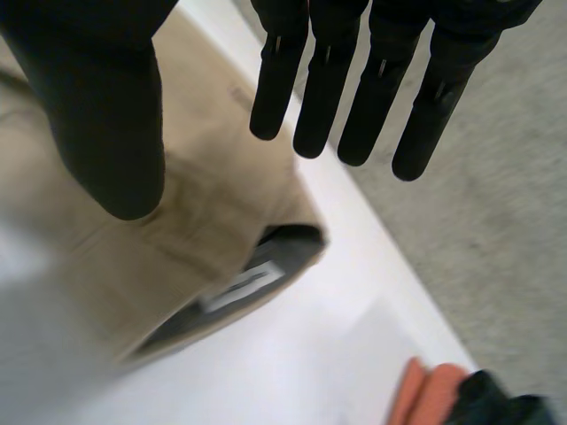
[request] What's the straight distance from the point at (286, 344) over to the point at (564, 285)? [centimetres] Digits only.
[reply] 48.4
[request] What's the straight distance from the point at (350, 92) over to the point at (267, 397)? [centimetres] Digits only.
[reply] 52.8
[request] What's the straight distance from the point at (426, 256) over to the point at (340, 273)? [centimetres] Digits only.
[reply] 27.4
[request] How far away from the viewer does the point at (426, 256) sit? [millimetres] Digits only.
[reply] 602
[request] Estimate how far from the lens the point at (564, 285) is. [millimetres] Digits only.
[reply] 513
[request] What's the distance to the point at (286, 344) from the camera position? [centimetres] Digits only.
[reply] 26.8
